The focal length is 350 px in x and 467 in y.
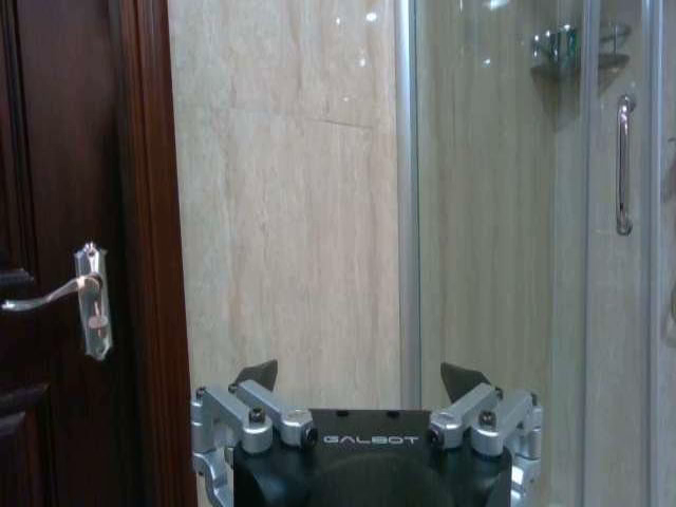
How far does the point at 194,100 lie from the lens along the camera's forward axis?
583 mm

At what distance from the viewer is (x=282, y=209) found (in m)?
0.68

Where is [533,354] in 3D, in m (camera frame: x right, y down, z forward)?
(0.353, 0.134, 0.638)

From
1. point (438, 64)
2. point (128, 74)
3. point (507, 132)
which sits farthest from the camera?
point (438, 64)

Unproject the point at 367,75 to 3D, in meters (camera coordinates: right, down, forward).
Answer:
(0.052, -0.314, 0.783)

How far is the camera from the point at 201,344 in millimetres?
602

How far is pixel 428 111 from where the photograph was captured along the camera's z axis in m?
0.81

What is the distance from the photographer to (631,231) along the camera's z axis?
53.5cm

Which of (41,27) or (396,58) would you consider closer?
(41,27)

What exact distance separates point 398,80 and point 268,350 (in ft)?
1.83

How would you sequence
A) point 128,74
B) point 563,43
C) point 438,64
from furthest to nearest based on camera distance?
1. point 438,64
2. point 563,43
3. point 128,74

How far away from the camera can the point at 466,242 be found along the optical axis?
737 mm

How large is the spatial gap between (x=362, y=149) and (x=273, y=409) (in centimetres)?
69.4

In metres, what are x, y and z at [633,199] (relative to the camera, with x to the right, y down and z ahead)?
(0.450, -0.070, 0.533)

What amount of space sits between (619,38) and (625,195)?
7.40 inches

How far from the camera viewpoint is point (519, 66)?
2.130 feet

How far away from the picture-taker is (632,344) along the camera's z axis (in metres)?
0.54

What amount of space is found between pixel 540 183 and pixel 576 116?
3.79 inches

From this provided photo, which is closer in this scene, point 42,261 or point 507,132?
point 42,261

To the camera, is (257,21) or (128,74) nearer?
(128,74)

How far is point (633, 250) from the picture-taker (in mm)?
535

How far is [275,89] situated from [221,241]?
0.24m

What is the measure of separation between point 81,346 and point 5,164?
244mm
